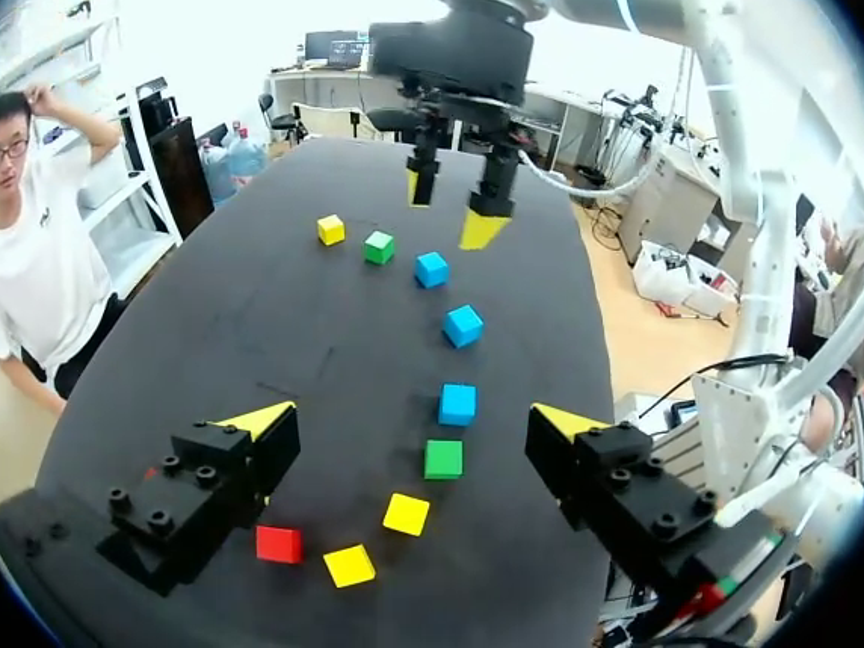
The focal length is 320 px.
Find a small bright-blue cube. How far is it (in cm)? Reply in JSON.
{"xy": [462, 322], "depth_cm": 33.9}
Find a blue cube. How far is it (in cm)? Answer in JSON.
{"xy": [459, 398], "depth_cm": 27.9}
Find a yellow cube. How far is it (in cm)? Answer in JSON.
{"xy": [405, 515], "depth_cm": 20.3}
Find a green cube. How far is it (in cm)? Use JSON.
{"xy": [443, 455], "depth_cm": 24.1}
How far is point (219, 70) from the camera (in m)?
1.64
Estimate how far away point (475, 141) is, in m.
2.31
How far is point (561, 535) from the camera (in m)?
0.21
